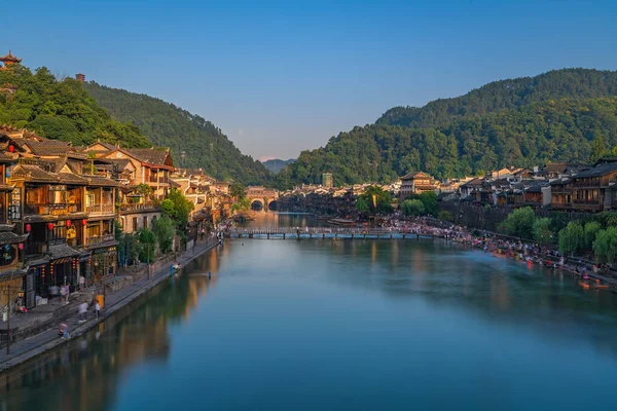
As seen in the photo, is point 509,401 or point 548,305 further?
point 548,305

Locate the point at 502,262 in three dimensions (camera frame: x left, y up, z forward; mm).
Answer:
(-19675, -5793, 60562)

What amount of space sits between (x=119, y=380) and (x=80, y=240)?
14.1 metres

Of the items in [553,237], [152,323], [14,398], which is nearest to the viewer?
[14,398]

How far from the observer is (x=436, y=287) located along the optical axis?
46125mm

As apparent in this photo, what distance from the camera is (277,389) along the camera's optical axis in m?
22.5

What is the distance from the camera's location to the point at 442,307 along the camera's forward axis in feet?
125

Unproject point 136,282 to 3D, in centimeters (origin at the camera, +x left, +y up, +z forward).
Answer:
(1138, -506, 3941)

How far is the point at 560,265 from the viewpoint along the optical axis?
175ft

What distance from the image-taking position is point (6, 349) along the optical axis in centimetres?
2173

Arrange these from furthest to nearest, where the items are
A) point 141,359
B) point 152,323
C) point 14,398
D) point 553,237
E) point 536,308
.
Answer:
1. point 553,237
2. point 536,308
3. point 152,323
4. point 141,359
5. point 14,398

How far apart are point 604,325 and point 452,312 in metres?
8.28

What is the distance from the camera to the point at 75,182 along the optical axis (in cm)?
3228

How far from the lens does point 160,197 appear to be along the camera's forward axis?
59.8 metres

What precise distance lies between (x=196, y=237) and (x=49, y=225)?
46.0 meters

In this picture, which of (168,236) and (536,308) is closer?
(536,308)

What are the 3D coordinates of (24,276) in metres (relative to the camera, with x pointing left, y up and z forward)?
(12.64, -3.18, 26.53)

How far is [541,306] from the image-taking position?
37969 millimetres

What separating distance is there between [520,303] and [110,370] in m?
26.8

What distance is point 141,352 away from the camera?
26.0 m

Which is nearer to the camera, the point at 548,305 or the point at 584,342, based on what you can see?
the point at 584,342

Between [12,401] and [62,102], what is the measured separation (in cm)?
6101

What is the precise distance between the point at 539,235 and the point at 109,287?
1829 inches
